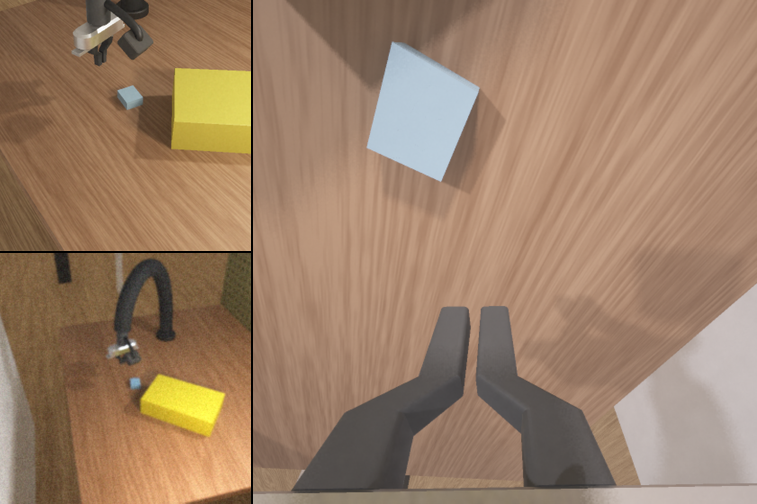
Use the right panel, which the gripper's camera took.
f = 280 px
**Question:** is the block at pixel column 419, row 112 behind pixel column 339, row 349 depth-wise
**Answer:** no

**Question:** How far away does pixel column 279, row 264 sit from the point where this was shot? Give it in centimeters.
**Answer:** 18.4 cm

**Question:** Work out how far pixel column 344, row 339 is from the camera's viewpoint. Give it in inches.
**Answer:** 9.2 in

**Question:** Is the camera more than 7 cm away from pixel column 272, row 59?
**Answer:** yes

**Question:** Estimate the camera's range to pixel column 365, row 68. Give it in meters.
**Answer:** 0.123 m

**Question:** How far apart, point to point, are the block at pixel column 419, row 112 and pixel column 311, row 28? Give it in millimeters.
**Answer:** 54 mm

